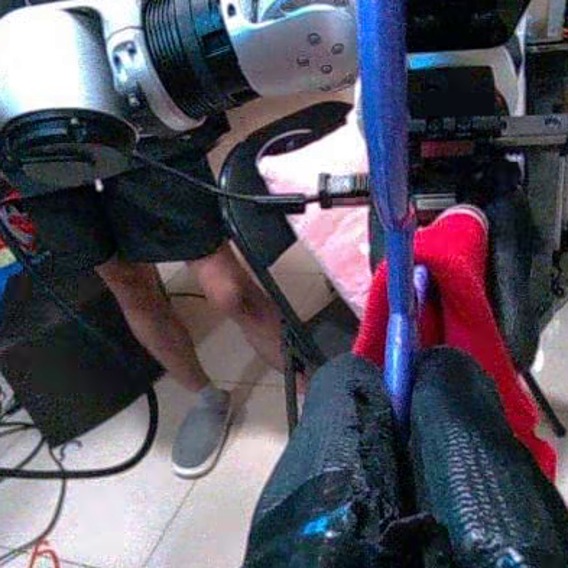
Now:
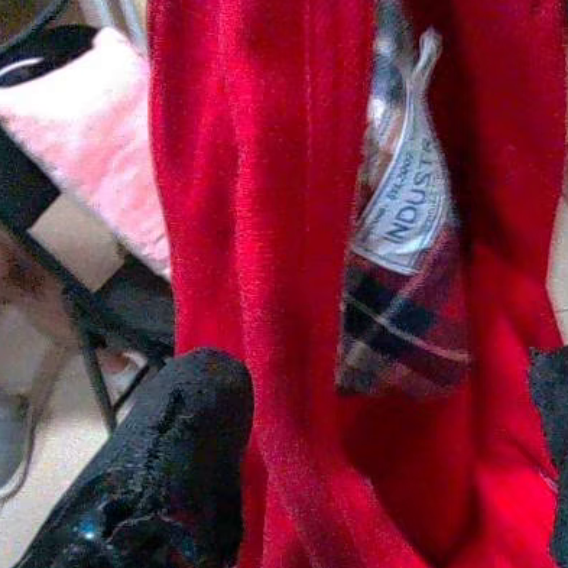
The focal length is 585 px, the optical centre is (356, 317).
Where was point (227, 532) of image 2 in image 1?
on the gripper
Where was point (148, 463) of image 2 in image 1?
on the gripper
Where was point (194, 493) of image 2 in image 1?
on the gripper
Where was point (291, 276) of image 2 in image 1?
moved
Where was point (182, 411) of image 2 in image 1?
on the gripper
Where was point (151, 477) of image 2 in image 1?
on the gripper
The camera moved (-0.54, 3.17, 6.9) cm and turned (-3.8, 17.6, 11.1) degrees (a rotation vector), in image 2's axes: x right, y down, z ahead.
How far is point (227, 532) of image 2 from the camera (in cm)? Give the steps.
In image 1: it moves with the camera, so can't triangulate
Estimated depth ≈ 8.0 cm
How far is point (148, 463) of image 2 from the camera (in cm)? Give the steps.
In image 1: it moves with the camera, so can't triangulate
Estimated depth ≈ 6.7 cm
